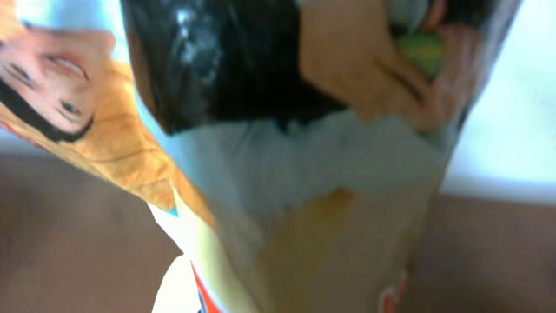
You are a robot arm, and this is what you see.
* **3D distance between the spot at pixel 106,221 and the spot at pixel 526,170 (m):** 0.526
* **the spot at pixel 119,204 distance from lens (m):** 0.429
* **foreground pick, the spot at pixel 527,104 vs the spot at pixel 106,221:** spot at pixel 527,104
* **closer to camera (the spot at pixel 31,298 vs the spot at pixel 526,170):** spot at pixel 526,170
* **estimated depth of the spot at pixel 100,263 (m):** 0.366
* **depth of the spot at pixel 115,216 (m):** 0.416
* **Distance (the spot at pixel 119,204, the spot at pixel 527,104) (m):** 0.506
